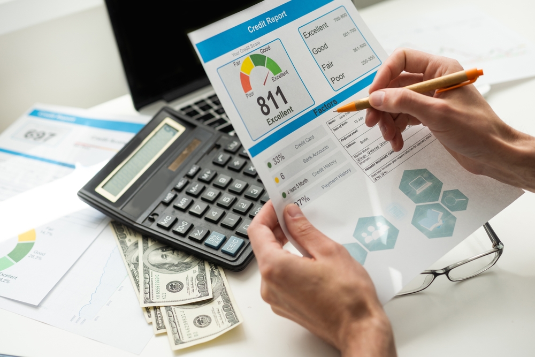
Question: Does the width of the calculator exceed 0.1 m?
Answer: Yes

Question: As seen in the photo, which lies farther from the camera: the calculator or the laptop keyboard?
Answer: laptop keyboard

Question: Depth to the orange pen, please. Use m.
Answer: 0.466

